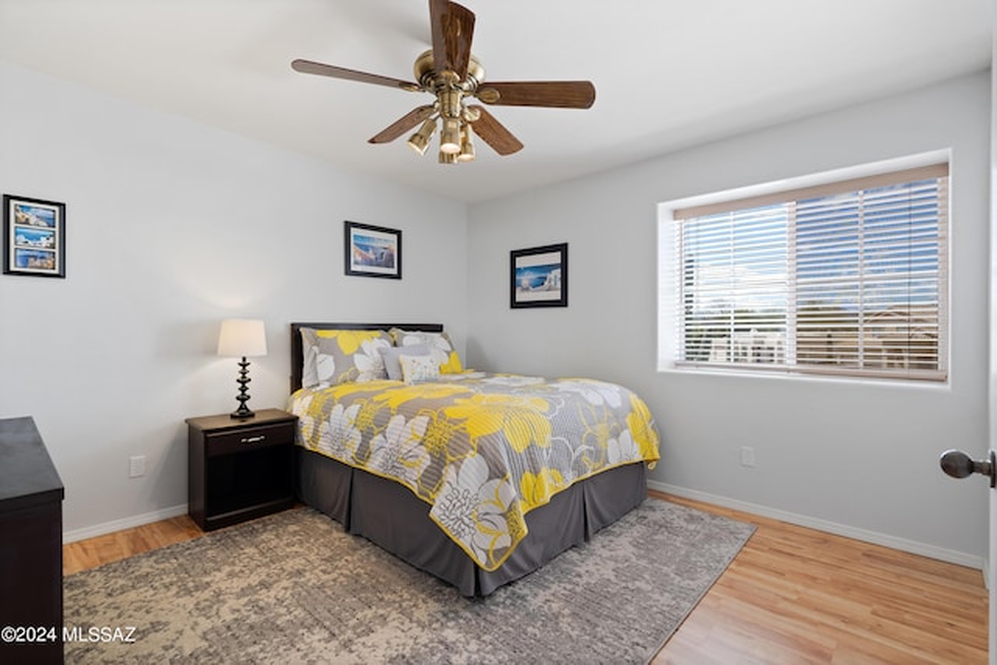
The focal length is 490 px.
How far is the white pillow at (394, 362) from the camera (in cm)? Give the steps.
Opposite edges: (378, 352), (430, 352)
Physical size: about 39.3 cm
Size in the image = 430 - 378 = 52 px
Depth = focal length * physical size / size in the image = 490 * 39.3 / 52 = 370.3 cm
